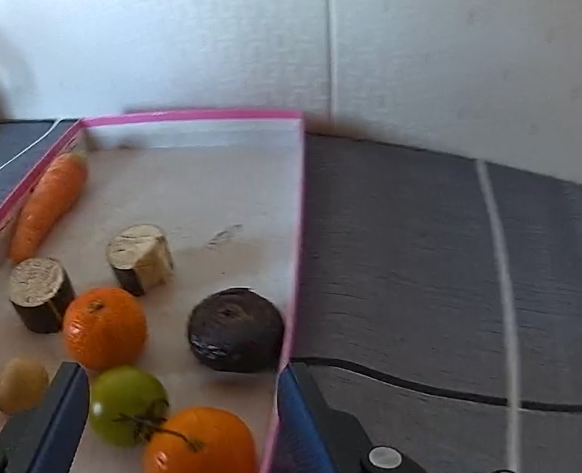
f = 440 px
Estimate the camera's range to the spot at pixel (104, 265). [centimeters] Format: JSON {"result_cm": 24.0}
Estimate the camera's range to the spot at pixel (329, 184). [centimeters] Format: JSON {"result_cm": 29.9}
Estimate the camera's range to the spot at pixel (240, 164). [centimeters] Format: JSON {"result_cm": 31.7}
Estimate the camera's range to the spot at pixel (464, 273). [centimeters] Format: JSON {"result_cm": 23.9}
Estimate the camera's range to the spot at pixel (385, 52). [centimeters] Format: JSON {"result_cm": 29.8}
